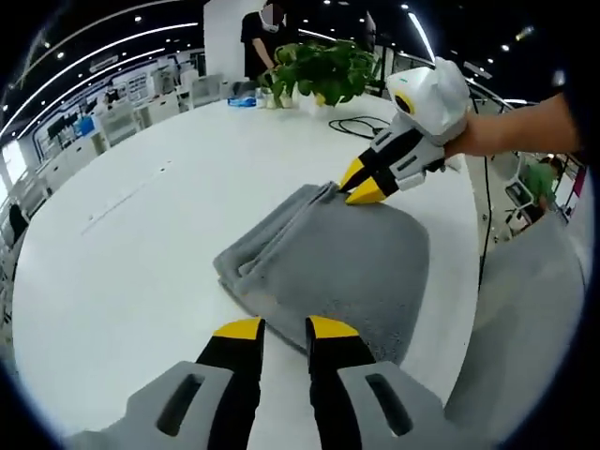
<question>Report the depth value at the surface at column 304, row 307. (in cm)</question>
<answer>Its depth is about 14.5 cm.</answer>
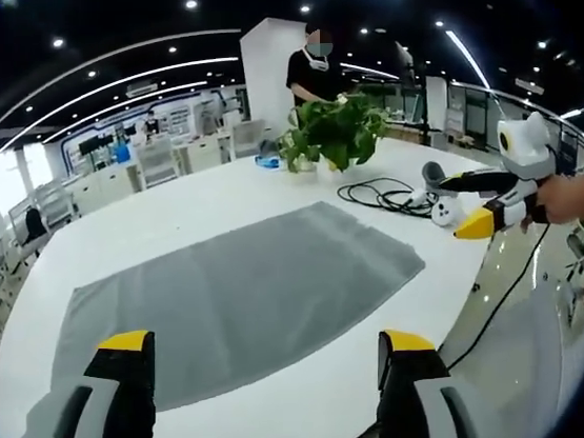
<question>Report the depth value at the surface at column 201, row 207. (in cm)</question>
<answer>Its depth is about 66.3 cm.</answer>
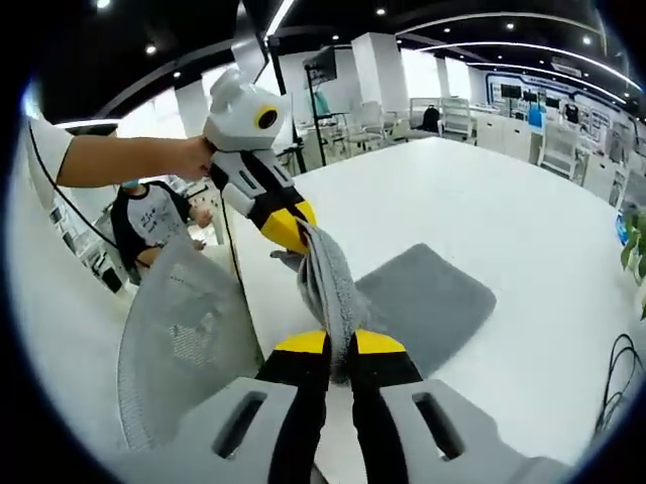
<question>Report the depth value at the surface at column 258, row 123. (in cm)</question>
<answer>Its depth is about 17.9 cm.</answer>
